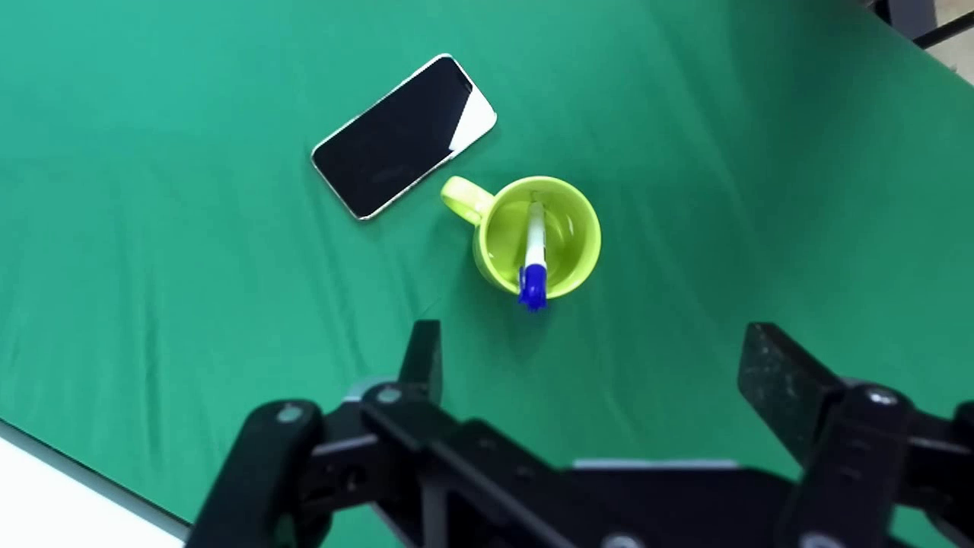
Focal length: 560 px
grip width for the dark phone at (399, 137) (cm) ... 7
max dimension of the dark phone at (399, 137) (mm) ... 149
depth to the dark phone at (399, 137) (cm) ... 47
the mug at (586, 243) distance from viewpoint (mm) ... 409
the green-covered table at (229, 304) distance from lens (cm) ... 46
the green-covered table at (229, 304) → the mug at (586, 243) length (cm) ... 29
